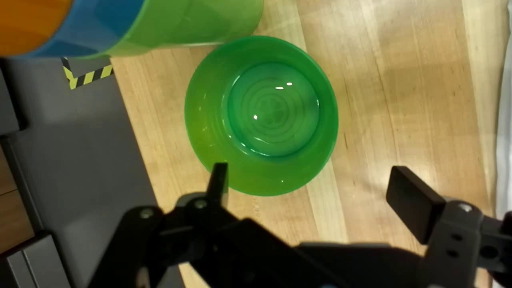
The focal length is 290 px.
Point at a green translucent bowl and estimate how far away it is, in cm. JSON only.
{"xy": [262, 107], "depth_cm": 26.5}
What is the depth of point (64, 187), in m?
1.88
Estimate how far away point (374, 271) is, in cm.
8.4
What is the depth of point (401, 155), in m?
0.24
